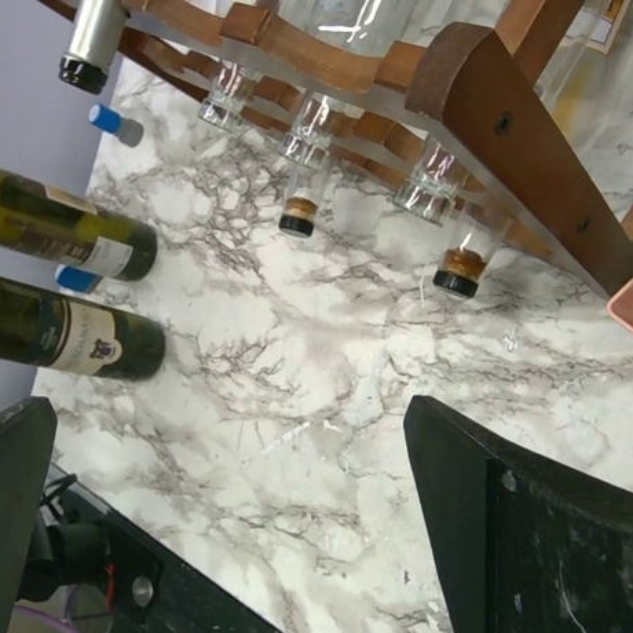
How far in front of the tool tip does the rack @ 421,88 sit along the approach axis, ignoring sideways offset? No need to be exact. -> ~9 centimeters
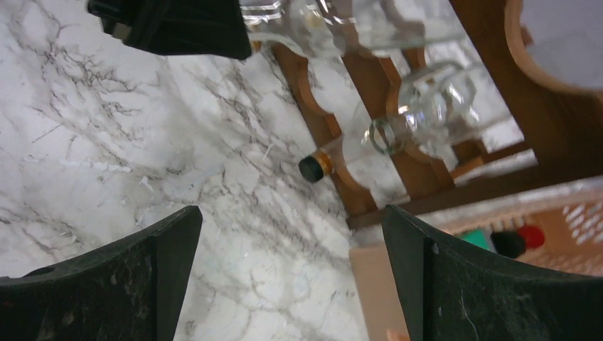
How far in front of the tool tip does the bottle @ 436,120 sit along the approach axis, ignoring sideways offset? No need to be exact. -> ~11 centimeters
